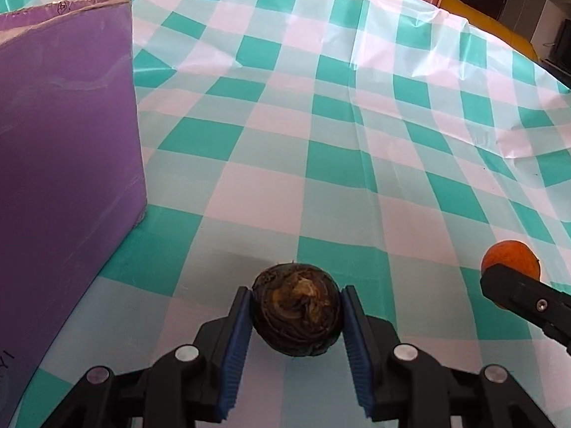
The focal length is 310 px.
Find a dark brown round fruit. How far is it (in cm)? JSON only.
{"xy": [295, 307], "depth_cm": 10.7}
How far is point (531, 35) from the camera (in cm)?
205.4
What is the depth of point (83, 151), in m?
0.095
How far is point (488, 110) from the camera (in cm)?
40.1
